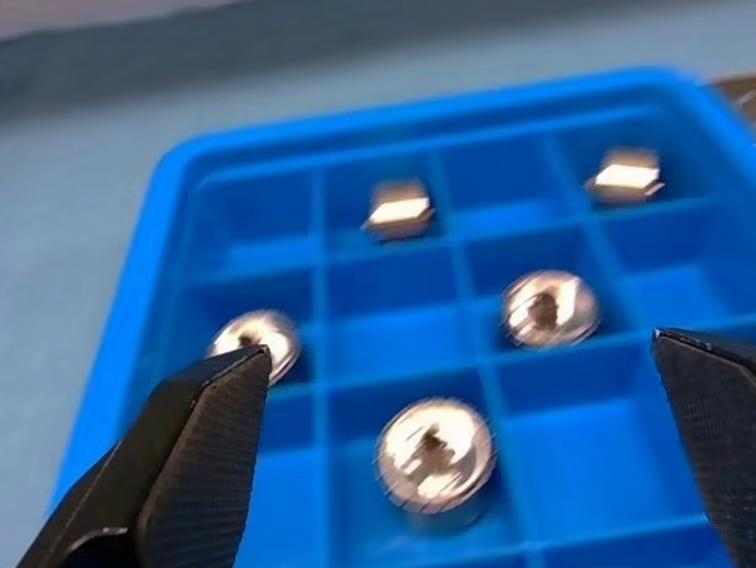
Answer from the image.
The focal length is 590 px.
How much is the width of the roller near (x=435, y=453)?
Approx. 3.5cm.
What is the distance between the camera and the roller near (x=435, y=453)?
Approx. 17.7cm.
